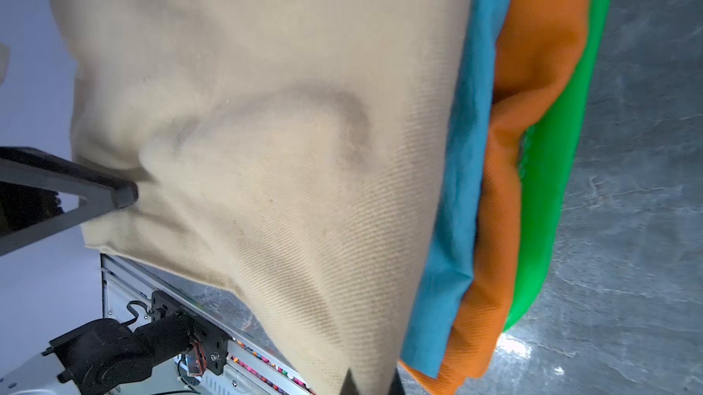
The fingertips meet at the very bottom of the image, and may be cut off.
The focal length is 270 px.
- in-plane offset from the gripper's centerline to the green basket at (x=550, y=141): right by 87 mm and up by 68 mm
